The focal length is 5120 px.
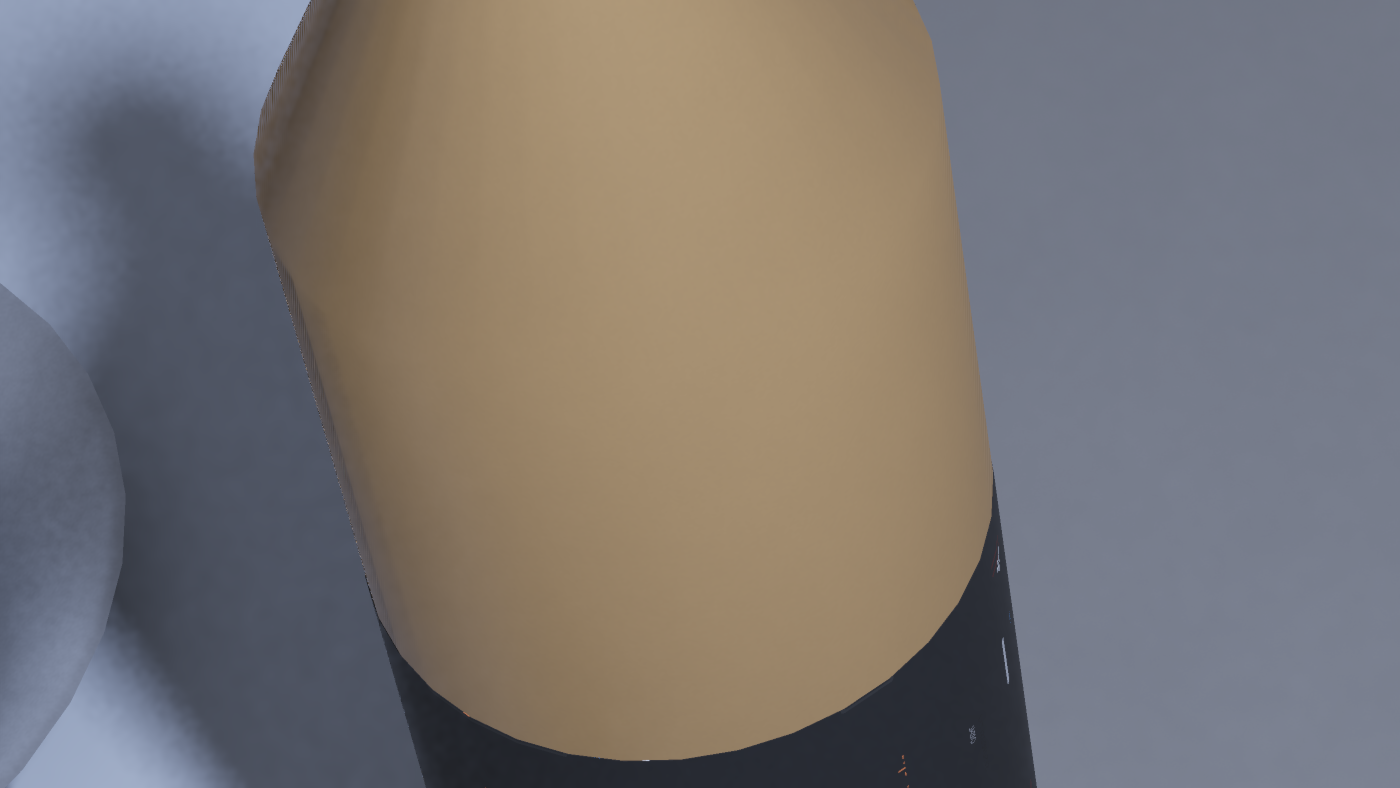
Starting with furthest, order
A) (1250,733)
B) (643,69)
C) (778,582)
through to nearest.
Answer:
1. (1250,733)
2. (778,582)
3. (643,69)

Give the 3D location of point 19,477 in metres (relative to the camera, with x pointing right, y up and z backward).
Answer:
(-0.122, -0.015, -0.918)

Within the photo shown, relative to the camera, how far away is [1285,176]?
188.4cm

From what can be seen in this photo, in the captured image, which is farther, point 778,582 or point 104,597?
point 104,597

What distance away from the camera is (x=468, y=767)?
2.302 feet

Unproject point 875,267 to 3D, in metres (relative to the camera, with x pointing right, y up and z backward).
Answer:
(0.022, 0.016, -0.632)

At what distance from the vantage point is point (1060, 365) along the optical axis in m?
1.839

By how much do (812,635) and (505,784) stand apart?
55 mm

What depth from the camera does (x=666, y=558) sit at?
25.52 inches

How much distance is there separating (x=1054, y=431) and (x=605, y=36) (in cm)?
122.2

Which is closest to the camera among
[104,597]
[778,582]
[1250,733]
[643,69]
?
[643,69]

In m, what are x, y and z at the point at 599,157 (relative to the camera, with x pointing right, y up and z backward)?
(-0.012, 0.028, -0.611)

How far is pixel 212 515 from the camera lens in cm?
92.4

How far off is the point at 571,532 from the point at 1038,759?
43.11 inches

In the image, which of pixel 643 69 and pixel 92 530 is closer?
pixel 643 69

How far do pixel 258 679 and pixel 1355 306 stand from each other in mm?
995

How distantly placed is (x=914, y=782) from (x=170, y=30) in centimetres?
35.5

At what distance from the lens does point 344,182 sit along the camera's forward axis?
0.627m

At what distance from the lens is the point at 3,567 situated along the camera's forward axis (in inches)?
35.76

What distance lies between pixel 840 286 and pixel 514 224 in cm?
4.2

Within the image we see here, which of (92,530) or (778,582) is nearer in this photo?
(778,582)

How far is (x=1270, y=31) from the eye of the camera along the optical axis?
1933 millimetres

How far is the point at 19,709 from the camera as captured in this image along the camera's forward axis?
87.8cm
